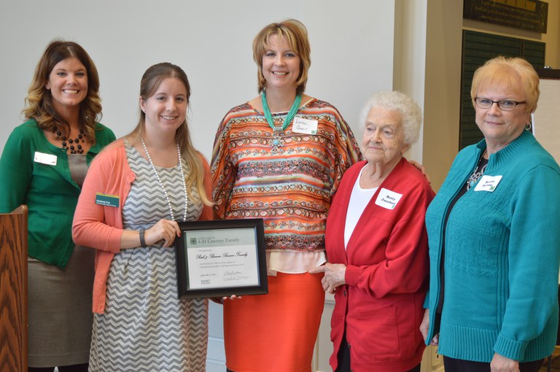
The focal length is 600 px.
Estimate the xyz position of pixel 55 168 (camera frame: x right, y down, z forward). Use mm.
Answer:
(-959, -73, 2578)

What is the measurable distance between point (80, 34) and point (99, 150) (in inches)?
87.3

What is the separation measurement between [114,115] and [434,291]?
308 cm

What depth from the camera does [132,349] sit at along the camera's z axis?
2.39 m

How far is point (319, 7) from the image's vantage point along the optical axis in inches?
136

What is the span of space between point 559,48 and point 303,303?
11.9 feet

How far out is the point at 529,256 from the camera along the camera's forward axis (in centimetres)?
179

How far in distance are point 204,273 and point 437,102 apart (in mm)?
1751

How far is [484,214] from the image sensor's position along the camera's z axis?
6.23 ft

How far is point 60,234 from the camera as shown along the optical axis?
2.60 meters

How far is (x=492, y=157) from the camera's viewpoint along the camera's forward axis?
197 cm

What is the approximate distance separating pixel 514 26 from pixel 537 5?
45 cm

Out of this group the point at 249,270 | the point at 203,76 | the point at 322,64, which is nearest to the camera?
the point at 249,270

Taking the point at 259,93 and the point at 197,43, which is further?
the point at 197,43

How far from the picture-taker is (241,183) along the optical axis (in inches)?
104

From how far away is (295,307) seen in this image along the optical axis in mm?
2596

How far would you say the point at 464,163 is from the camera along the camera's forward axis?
2139 mm

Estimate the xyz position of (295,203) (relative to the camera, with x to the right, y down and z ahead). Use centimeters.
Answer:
(7, 8, 256)

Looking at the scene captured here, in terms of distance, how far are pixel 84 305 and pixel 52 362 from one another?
0.27 m

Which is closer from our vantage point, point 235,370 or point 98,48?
point 235,370

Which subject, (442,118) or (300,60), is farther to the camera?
(442,118)

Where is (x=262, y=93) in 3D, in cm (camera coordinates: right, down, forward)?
(-8, -41, 270)

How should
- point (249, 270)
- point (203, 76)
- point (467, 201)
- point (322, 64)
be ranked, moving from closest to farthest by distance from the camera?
point (467, 201) < point (249, 270) < point (322, 64) < point (203, 76)
